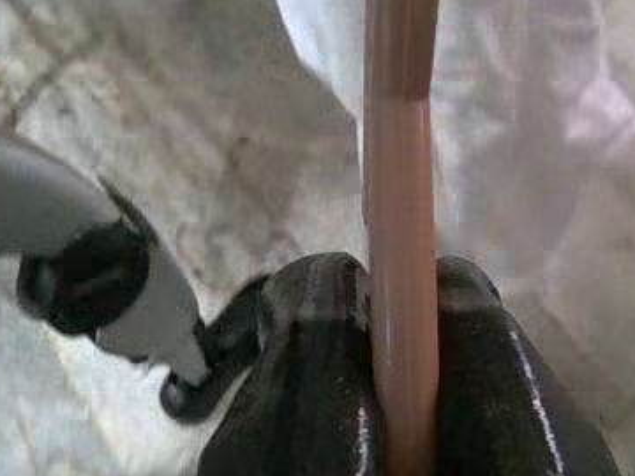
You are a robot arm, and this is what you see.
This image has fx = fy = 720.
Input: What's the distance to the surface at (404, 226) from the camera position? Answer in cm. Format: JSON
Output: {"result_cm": 6.9}
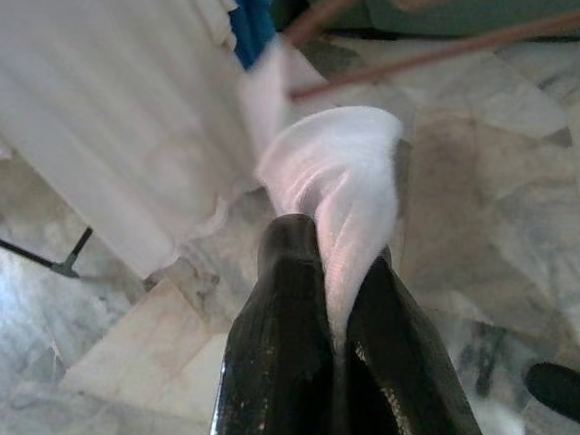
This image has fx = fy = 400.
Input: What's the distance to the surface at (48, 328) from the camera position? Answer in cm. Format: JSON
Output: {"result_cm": 96.0}
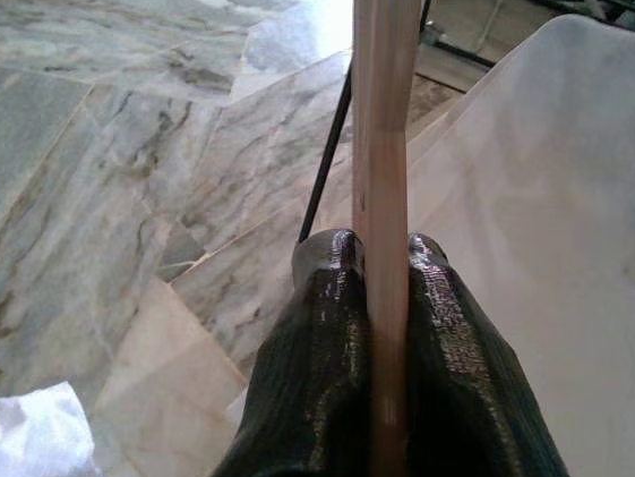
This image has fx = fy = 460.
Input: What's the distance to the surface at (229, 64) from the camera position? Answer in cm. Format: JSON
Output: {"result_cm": 115.0}
